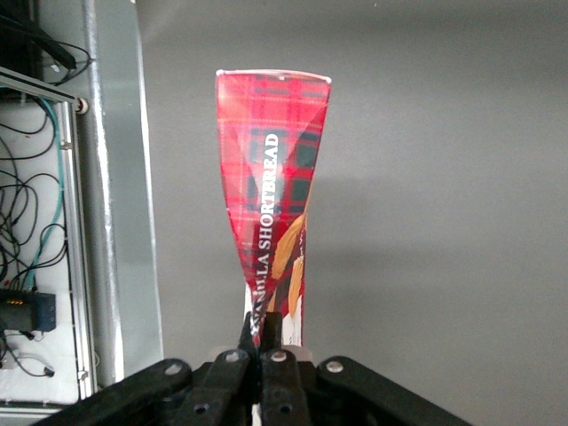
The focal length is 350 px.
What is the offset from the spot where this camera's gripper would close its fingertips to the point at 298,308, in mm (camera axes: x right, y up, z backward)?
(18, 5, -16)

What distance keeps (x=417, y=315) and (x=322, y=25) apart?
420 mm

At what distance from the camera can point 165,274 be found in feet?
1.695

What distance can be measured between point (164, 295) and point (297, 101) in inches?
18.58

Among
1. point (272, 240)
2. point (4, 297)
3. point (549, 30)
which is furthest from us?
point (4, 297)

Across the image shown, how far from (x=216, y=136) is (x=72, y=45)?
3.766 ft

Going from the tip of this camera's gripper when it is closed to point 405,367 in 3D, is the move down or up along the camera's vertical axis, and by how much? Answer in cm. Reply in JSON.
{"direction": "down", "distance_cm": 16.5}

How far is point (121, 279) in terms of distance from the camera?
1.323m

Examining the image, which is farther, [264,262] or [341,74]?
[341,74]

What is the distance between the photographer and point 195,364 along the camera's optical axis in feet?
1.735

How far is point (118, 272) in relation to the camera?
1.321m

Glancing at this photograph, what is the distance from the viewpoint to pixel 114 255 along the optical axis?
4.319 feet

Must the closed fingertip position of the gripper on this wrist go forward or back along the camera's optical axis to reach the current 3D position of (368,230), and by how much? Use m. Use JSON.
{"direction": "forward", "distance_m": 0.317}

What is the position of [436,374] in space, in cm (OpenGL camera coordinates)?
(21.6, -22.5, -49.3)

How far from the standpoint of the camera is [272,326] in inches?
5.58

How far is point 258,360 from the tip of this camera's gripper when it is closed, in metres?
0.045

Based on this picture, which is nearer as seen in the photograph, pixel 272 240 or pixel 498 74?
pixel 272 240

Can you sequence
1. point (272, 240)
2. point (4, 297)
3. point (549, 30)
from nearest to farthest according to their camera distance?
point (272, 240), point (549, 30), point (4, 297)

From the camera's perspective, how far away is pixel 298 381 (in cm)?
9.9

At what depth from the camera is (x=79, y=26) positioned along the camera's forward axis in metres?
1.242

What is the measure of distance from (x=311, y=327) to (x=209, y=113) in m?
0.340

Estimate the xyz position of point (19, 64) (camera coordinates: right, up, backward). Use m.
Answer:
(-0.974, 0.558, -1.250)

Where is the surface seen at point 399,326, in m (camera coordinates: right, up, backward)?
(0.162, -0.155, -0.491)

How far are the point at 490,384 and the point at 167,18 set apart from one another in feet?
2.259

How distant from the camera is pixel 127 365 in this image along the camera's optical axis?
1355 mm

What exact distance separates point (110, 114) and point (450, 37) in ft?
3.935

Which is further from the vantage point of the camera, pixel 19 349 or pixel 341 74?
pixel 19 349
